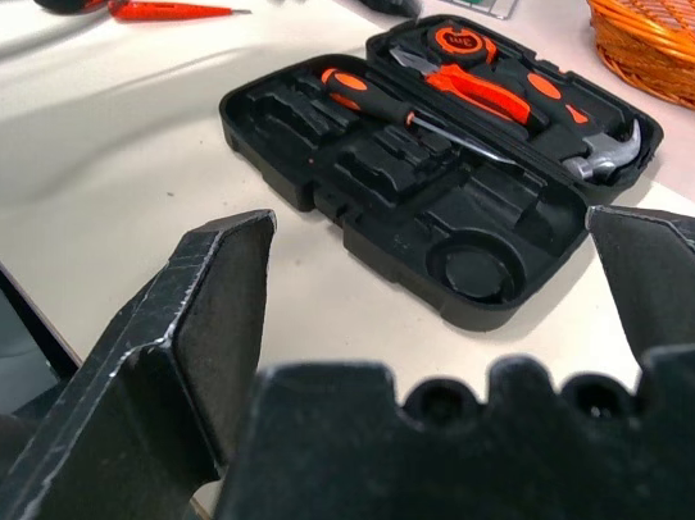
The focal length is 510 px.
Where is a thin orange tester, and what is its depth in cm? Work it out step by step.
Position in the image: (173, 10)
Edges: (109, 11), (249, 11)
Size in pixels = 249 - 109 = 140 px
Physical size ≈ 12.3 cm
Distance = focal length * physical size / size in pixels = 510 * 12.3 / 140 = 44.8 cm
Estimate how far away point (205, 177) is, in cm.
32.6
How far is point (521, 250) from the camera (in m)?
0.306
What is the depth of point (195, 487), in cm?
6.6
